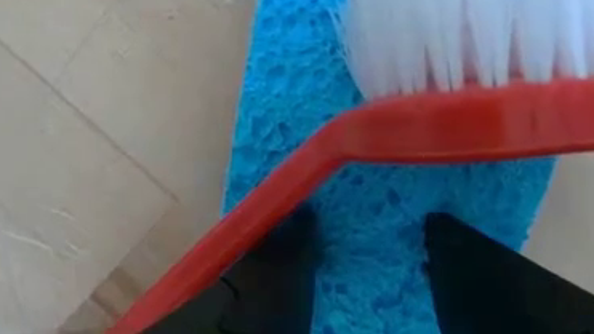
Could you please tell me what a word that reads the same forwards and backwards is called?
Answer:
A palindrome
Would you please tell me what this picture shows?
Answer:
A red-handled brush with white bristles lies across a flat blue sponge on a pale surface, with two dark gripper fingers at the bottom edge.
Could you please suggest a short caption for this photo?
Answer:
Red brush over a blue sponge
Give an estimate of the distance between the surface at (477, 197) and the flat blue rectangular sponge @ (369, 238).
Answer:
0.9 inches
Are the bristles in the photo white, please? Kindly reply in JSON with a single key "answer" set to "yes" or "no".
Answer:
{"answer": "yes"}
